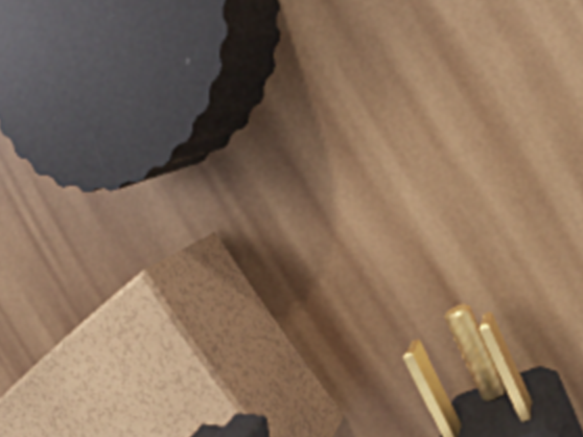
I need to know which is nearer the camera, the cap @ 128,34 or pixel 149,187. The cap @ 128,34
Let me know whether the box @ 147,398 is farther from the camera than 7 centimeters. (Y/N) Y
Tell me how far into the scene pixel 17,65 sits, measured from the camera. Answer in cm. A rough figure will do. 12 centimeters
